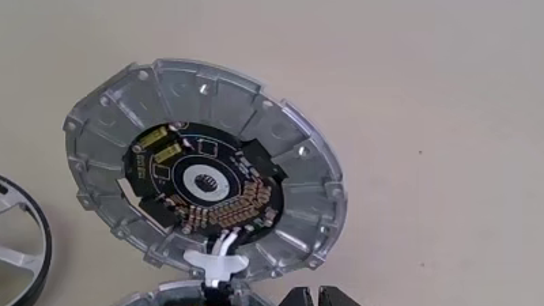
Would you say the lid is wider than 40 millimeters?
yes
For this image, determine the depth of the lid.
In camera coordinates, the lid has a depth of 171 millimeters.
